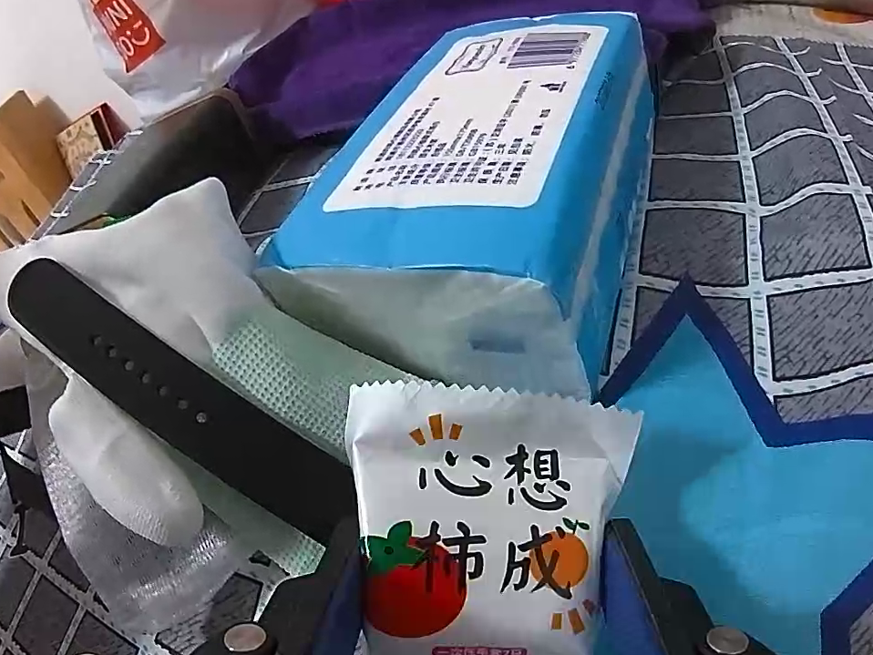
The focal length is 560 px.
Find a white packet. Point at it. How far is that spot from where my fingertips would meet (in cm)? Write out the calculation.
Where the fingertips would meet: at (491, 542), depth ≈ 12.9 cm
White packet: at (487, 494), depth ≈ 10.9 cm
Forward = object depth - fingertip depth = 10.9 - 12.9 = -2.0 cm
Right of the fingertips ≈ -0.1 cm
Down from the fingertips ≈ -1.6 cm
Straight-line distance = √(forward² + right² + down²) = √((-2.0)² + (-0.1)² + (-1.6)²) = 2.6 cm
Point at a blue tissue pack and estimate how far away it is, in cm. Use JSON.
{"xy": [462, 239], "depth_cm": 12.5}
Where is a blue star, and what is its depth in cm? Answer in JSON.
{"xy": [785, 523], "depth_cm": 11.5}
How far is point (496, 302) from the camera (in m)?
0.13
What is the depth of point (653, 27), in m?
0.21
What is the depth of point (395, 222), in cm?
13.5
